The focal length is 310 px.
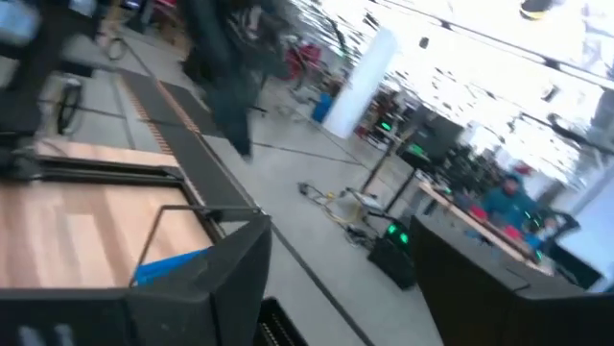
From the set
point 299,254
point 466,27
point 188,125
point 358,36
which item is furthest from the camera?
point 358,36

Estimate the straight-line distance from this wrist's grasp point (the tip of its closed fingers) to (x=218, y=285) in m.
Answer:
0.058

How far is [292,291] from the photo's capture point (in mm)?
2055

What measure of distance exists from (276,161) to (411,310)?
7.627ft

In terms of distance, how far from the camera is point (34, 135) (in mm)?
582

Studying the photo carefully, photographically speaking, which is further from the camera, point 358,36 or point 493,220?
point 358,36

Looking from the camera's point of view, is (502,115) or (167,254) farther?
(502,115)

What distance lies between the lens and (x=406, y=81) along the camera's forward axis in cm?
490.4

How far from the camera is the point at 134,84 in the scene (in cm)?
379.8

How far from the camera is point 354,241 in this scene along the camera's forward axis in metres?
3.144

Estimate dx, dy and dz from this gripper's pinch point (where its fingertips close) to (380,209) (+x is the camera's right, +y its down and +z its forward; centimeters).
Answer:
(85.6, 41.0, 382.8)

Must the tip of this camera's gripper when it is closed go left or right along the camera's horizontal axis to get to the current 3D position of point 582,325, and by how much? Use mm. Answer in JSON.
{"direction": "right", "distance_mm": 29}

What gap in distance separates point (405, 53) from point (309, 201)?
2994 mm

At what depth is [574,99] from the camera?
12.463 feet

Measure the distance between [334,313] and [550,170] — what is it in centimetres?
363.3

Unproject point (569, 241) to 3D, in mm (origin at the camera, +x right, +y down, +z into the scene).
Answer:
(3305, 854, 3944)

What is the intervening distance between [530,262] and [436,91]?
3.048 m

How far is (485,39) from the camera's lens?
4075 millimetres

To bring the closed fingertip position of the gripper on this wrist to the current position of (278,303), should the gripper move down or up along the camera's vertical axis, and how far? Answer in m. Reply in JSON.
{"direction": "down", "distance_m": 0.201}

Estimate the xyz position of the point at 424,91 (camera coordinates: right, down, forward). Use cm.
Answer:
(173.7, -128.5, 477.9)

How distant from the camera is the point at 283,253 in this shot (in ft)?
7.854

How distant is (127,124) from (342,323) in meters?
2.524

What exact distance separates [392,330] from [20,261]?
7.429 feet

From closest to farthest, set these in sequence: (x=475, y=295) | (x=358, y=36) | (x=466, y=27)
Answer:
(x=475, y=295), (x=466, y=27), (x=358, y=36)

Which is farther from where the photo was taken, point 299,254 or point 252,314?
point 299,254

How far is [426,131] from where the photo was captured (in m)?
3.514

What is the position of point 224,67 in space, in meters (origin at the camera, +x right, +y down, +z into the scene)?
(-0.101, -0.123, 0.354)
